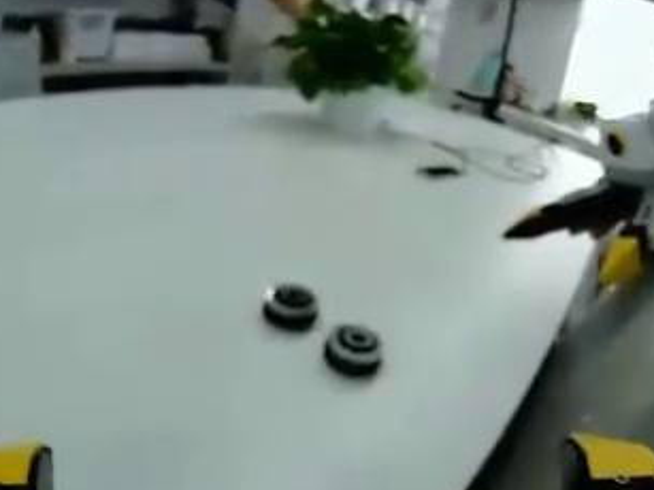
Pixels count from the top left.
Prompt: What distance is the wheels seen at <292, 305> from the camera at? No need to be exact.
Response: 34 cm.

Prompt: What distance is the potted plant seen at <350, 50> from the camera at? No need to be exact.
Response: 89 cm.

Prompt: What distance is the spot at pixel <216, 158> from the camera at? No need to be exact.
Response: 69 cm.

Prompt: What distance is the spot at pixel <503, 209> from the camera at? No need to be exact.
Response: 74 cm.

